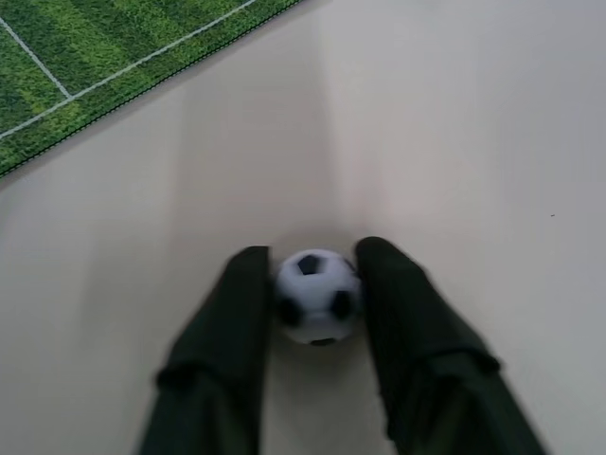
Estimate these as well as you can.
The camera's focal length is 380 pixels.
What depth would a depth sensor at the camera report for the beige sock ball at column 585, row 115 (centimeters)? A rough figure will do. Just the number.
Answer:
not in the image
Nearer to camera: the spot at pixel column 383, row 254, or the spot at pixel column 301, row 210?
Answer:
spot at pixel column 383, row 254
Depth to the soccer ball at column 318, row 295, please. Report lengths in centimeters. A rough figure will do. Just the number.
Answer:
8
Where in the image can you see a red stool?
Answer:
not in frame
